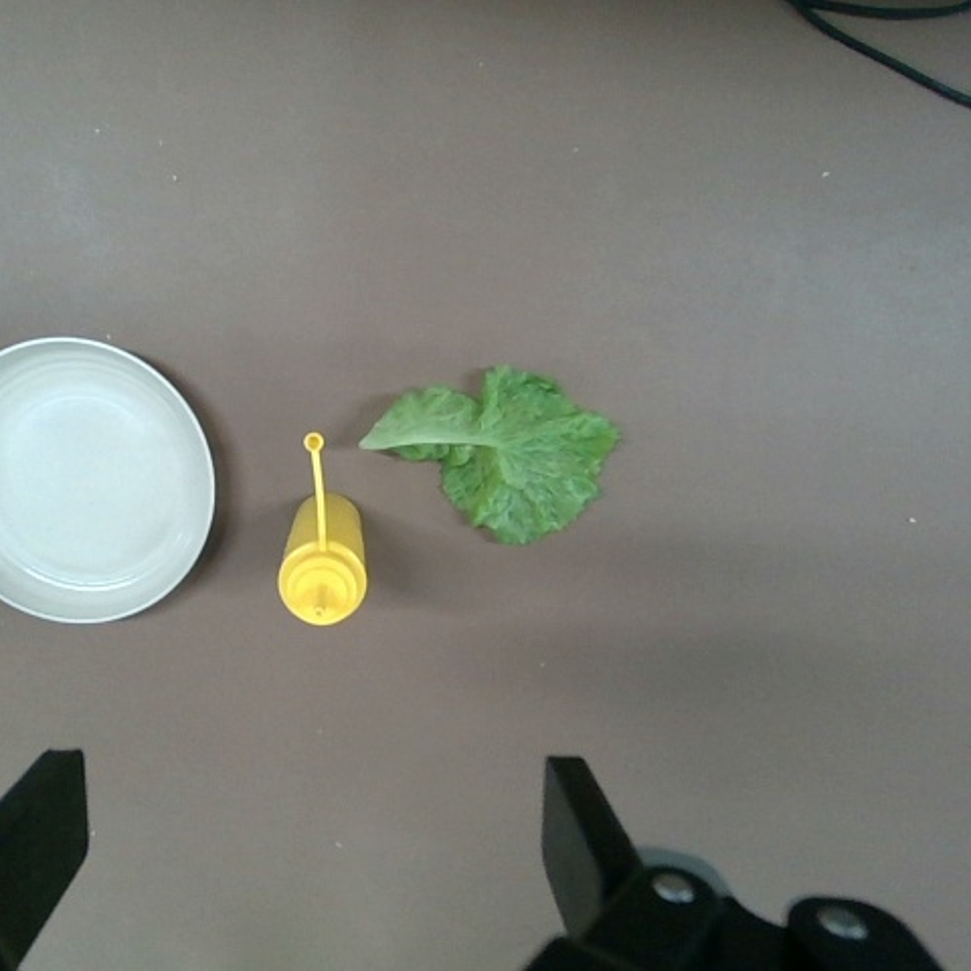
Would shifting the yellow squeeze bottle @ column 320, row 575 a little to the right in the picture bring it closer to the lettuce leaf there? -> Yes
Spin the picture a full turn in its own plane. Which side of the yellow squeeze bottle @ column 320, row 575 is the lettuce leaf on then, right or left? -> Right
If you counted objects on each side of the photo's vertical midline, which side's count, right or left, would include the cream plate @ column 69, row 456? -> Left
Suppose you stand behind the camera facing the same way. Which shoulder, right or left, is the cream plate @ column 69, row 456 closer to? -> Left
